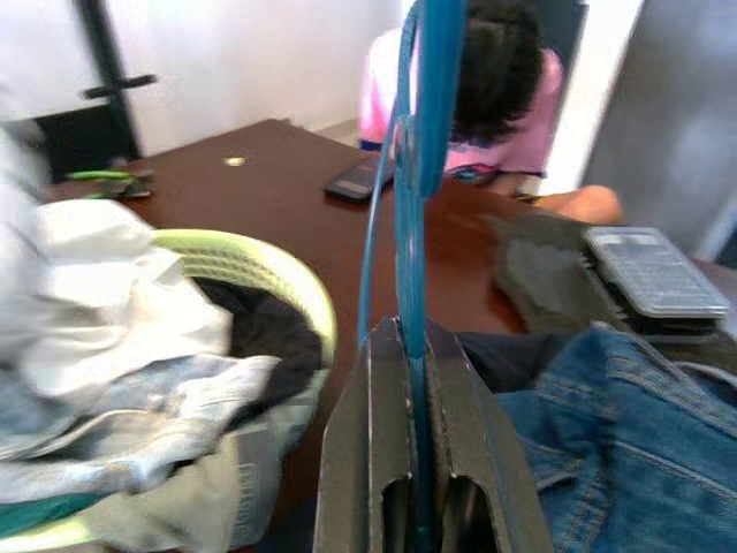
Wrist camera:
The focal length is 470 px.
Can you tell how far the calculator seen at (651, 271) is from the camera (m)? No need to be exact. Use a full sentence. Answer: The distance between the lens and the calculator seen at (651, 271) is 0.51 metres.
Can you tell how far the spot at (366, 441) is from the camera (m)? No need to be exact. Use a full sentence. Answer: The distance between the lens and the spot at (366, 441) is 0.07 metres.
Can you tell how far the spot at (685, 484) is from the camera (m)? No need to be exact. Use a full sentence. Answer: The distance between the lens and the spot at (685, 484) is 0.18 metres.
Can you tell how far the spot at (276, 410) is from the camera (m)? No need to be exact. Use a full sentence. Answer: The distance between the lens and the spot at (276, 410) is 0.30 metres.
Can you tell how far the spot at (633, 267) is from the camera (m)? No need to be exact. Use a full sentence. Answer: The distance between the lens and the spot at (633, 267) is 0.51 metres.
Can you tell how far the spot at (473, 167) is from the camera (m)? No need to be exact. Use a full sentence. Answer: The distance between the lens and the spot at (473, 167) is 1.03 metres.
